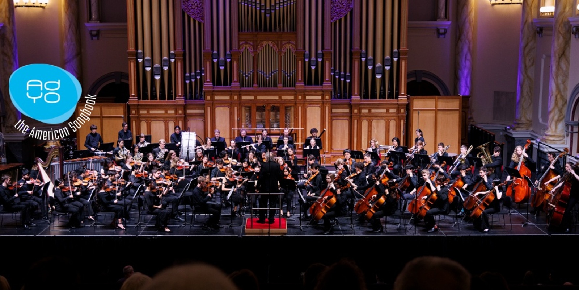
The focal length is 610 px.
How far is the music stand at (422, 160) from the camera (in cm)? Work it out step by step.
Opposite edges: (411, 162), (430, 162)
Real span ≈ 37.6 cm
Span in pixels = 430 - 411 = 19 px
Depth = focal length × real span / span in pixels = 610 × 37.6 / 19 = 1207.2 cm
